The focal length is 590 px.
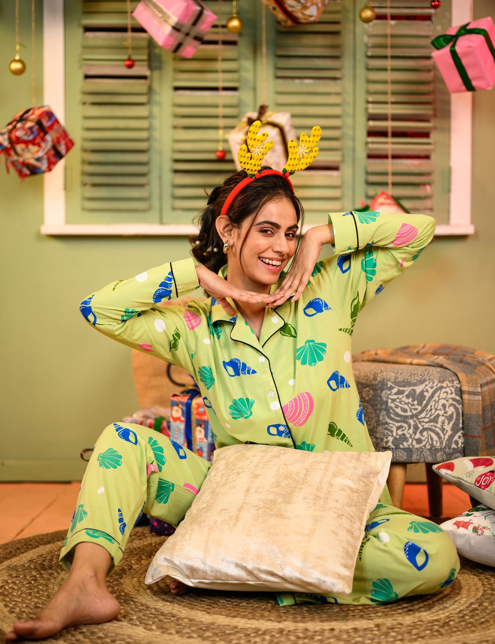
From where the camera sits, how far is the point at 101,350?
267 cm

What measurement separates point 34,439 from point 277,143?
1.68 metres

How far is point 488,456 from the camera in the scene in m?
1.73

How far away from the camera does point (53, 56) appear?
8.48ft

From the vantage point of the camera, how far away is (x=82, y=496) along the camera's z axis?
1.21m

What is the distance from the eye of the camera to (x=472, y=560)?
1472 millimetres

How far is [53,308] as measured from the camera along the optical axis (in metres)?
2.67

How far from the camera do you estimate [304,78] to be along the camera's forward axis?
2607 millimetres

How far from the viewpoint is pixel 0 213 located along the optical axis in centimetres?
266

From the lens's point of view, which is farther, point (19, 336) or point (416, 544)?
point (19, 336)

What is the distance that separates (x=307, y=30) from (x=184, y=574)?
2305mm

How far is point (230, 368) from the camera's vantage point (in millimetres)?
1467

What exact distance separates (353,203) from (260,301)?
4.53 feet

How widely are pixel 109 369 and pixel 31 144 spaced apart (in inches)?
39.7

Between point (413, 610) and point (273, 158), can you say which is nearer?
point (413, 610)

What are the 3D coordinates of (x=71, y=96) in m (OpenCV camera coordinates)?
(-0.77, -0.99, 2.60)

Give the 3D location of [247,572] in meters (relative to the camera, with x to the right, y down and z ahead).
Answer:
(0.00, 0.47, 1.12)

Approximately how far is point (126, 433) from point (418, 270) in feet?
5.69

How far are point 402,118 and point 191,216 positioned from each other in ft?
3.39

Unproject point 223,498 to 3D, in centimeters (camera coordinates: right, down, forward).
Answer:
(-5, 37, 125)

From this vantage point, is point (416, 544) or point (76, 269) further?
point (76, 269)
